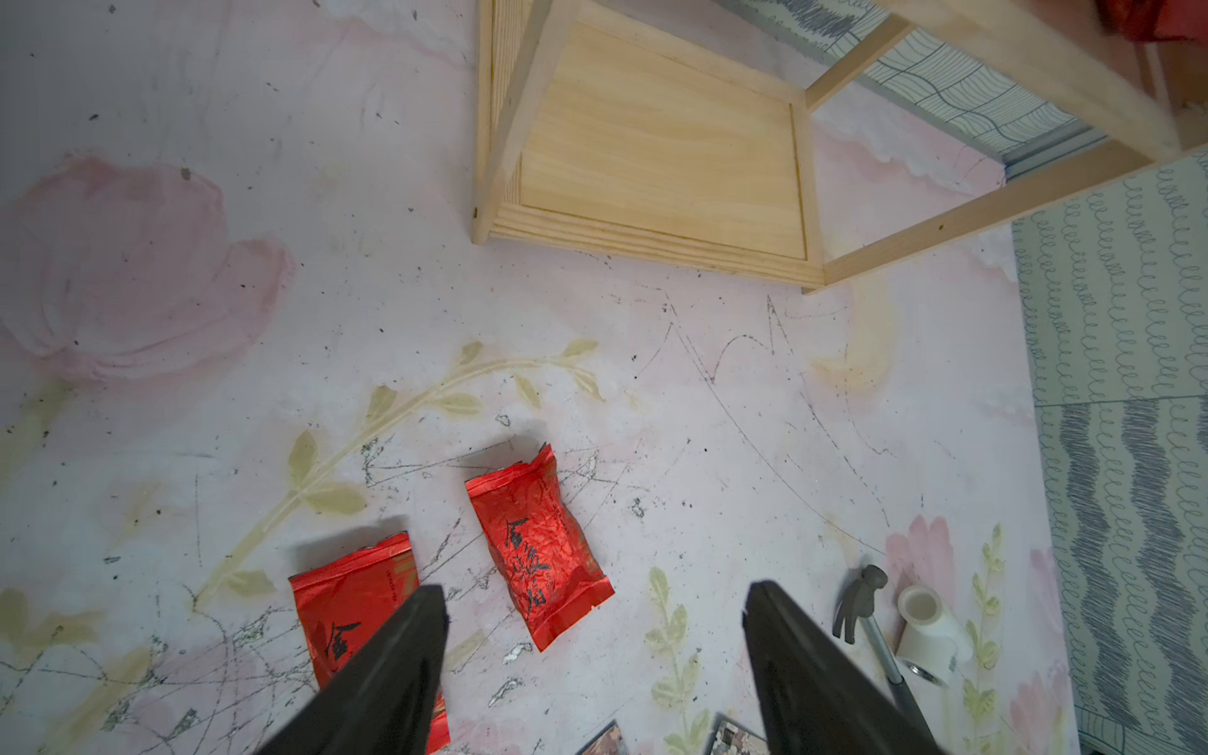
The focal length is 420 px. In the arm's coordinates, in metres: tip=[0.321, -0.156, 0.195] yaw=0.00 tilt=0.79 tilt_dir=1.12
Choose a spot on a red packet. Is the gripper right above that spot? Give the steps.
Red packet: pixel (560, 586)
Spot straight below the gripper: (484, 526)
Offset right in the image ≈ 0.044 m
Offset up in the image ≈ -0.032 m
Image right, in the arm's axes = (cos(yaw), sin(yaw)) = (cos(0.00), sin(0.00)) = (1.000, 0.000)
Image up, in the arm's axes = (-sin(yaw), cos(yaw)) = (0.000, 1.000)
Move = offset right · image right + offset up · image up = 0.044 · (1.000, 0.000) + (-0.032) · (0.000, 1.000) = (0.044, -0.032) m
Goal = tip + move = (0.321, -0.156) + (0.044, -0.032) = (0.365, -0.188) m
Length of the move = √(0.044² + (-0.032)²) = 0.054 m
Lined up (within 0.02 m)? 0.054 ≥ 0.02, so no
